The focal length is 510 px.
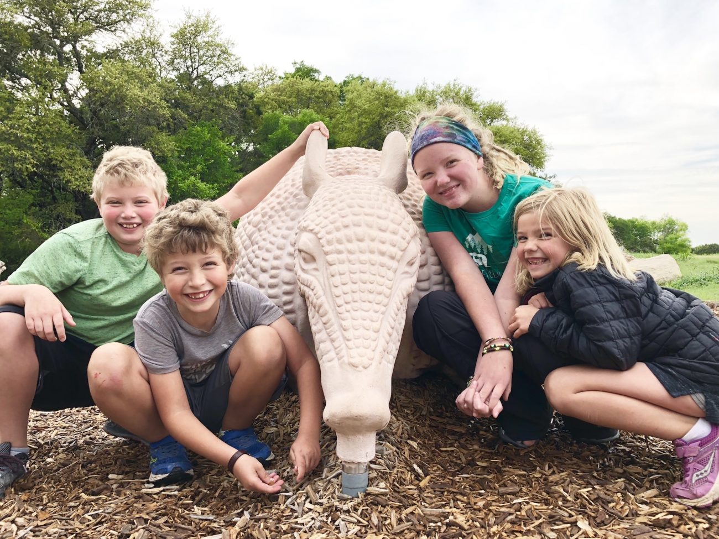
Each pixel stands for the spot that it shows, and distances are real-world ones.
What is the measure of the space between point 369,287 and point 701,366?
154cm

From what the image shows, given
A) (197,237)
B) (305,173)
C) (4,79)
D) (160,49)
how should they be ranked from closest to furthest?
1. (197,237)
2. (305,173)
3. (4,79)
4. (160,49)

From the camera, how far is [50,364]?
2957 mm

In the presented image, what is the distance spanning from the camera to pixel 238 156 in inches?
1087

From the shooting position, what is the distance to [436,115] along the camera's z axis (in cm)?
297

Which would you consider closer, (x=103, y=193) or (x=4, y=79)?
(x=103, y=193)

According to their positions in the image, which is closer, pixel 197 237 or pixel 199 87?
pixel 197 237

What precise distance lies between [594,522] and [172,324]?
6.92 feet

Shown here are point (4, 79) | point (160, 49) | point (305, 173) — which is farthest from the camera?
point (160, 49)

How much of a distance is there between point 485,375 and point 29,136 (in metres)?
20.5

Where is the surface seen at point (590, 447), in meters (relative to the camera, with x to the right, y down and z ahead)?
(1.29, 0.99, 2.84)

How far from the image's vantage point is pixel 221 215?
8.39 ft

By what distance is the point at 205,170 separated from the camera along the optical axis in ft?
77.4

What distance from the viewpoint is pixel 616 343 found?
226 cm

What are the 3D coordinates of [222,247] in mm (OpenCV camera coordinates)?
(-664, -104, 2461)

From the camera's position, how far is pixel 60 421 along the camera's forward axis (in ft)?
14.0

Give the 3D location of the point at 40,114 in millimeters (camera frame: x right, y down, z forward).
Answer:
(-12114, -5895, 19328)

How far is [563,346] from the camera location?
239 centimetres

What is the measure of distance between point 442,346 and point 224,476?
1.32 metres

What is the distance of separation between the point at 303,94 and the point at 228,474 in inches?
1073

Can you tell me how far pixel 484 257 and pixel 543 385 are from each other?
0.77 m

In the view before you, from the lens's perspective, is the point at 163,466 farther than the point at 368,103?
No

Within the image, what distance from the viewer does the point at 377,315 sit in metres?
2.19
